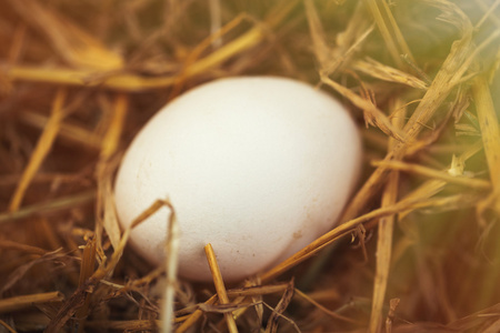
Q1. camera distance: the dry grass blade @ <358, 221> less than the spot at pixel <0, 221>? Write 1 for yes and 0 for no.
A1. 1

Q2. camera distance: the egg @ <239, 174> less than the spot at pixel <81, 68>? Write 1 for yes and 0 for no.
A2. 1

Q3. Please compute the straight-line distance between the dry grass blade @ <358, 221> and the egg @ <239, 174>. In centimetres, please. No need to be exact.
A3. Approx. 3 centimetres

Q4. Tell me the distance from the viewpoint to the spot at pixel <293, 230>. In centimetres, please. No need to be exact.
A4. Approx. 14 centimetres

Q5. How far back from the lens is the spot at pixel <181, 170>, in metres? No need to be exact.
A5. Approx. 0.14 metres

